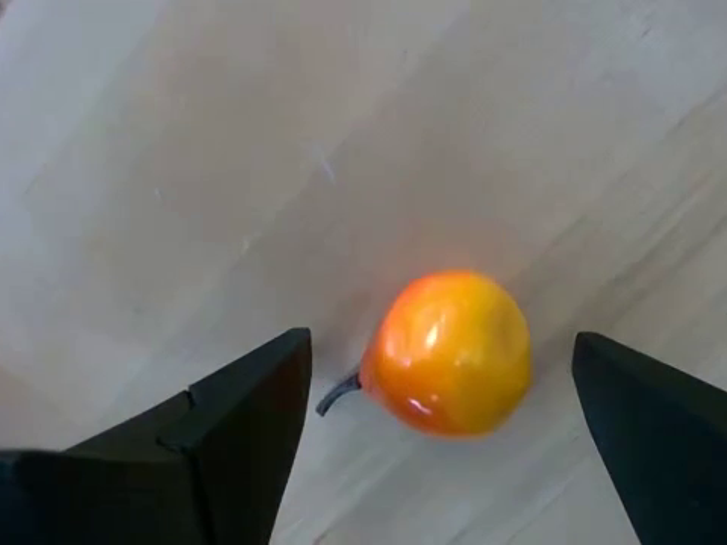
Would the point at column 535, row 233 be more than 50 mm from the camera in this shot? Yep.
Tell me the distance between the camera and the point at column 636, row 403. Approximately 79 mm.
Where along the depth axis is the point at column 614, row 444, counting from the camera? Approximately 86 mm.
